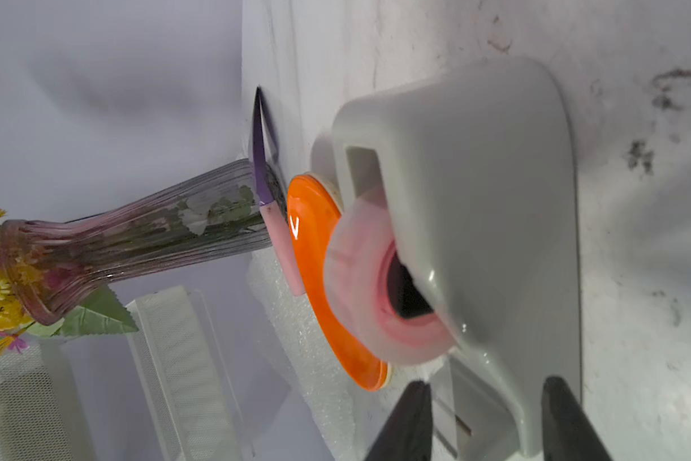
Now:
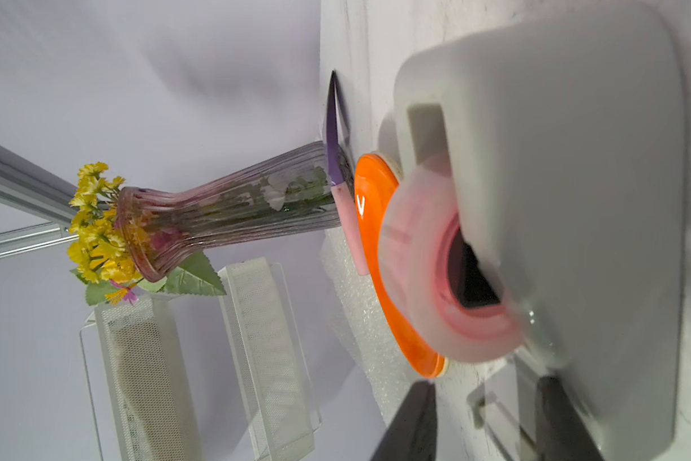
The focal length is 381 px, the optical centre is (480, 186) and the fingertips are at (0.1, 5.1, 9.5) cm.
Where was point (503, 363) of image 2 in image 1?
[441, 363]
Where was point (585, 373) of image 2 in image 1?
[509, 362]
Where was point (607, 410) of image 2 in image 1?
[527, 389]
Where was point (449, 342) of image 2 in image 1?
[392, 349]
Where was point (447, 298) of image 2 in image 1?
[388, 312]
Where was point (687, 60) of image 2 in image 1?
[571, 109]
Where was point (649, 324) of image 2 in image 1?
[556, 315]
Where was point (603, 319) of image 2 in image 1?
[520, 315]
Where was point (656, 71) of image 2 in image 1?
[547, 118]
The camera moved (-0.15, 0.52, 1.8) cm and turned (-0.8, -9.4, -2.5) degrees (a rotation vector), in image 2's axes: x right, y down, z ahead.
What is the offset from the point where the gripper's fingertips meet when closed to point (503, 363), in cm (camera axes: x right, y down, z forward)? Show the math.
Match in image 1: (441, 363)
Lens distortion: small
With the camera's turn undone = (441, 363) rotated by (0.8, 9.4, 2.5) degrees = (496, 355)
Disparity in y = 355 - 363 = -8 px, too small to triangulate
Depth ≈ 12.9 cm
Right of the camera ≈ 0.8 cm
Down from the camera ≈ 5.6 cm
From the fingertips = (right, down, depth) - fingertips = (0.8, 5.6, 12.9) - (0.1, 5.1, 9.5) = (0.7, 0.5, 3.4) cm
Would the fingertips close on that exact spot? no
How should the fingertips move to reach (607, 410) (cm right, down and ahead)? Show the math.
Match in image 1: (527, 389)
Lens distortion: small
With the camera's turn undone = (527, 389) rotated by (0.8, 9.4, 2.5) degrees = (583, 392)
Disparity in x = 583 - 607 = -24 px
Pixels from centre = 583 - 480 = 103 px
Depth = (focal length · move right - pixels from centre · move ahead) / disparity = (381 · (-0.15) - 103 · 1.8) / (-24) = (-57.15 - 185.4) / (-24) = -242.55 / (-24) = 10.1 cm
Right of the camera ≈ 3.4 cm
Down from the camera ≈ 5.5 cm
From the fingertips = (right, down, depth) - fingertips = (3.4, 5.5, 10.1) - (0.1, 5.1, 9.5) = (3.3, 0.4, 0.6) cm
Would the fingertips close on that exact spot? maybe
